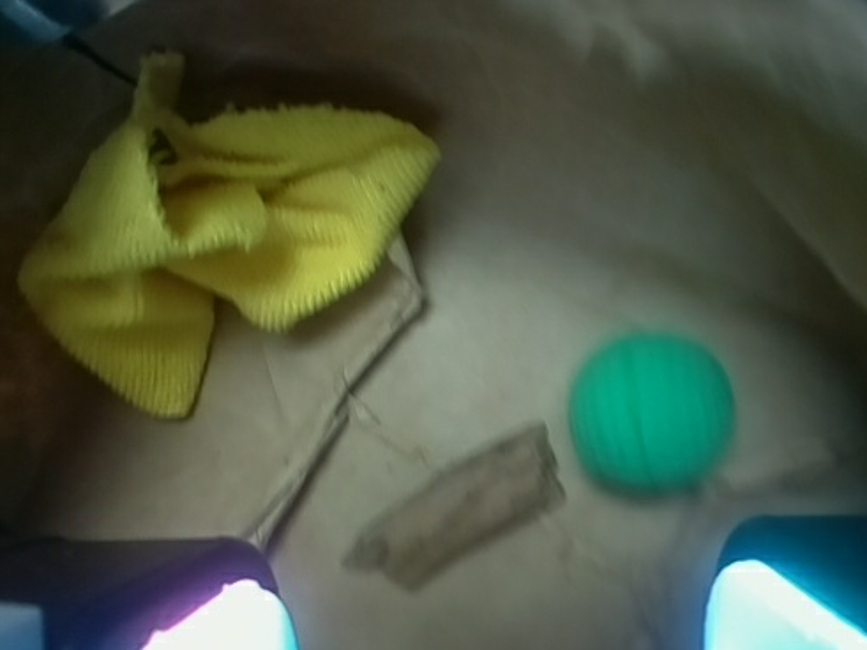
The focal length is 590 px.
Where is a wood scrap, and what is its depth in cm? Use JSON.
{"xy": [456, 506], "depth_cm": 16.3}
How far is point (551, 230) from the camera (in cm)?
16.6
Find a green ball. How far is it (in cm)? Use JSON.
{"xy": [650, 410], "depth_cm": 15.5}
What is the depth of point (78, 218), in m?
0.13
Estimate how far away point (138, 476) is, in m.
0.18
